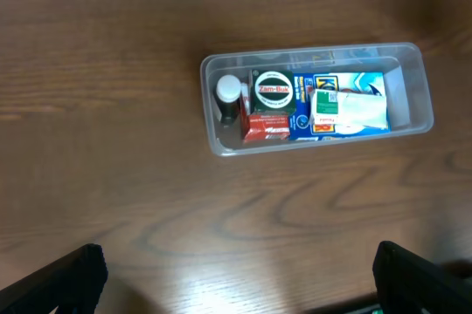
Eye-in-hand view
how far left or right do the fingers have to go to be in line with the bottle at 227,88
Left: 0.006 m
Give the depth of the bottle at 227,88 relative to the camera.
0.344 m
